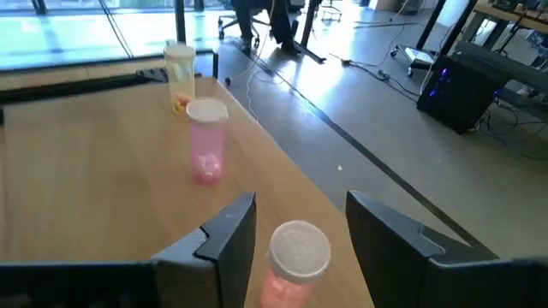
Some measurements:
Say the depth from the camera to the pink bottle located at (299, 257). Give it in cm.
11.4

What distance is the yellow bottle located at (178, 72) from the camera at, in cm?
24.5

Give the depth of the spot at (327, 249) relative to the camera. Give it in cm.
11.9

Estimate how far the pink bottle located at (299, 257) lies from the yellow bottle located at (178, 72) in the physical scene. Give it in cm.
20.0

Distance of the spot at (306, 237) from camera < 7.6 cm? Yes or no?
No.

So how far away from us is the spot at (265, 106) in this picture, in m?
2.115

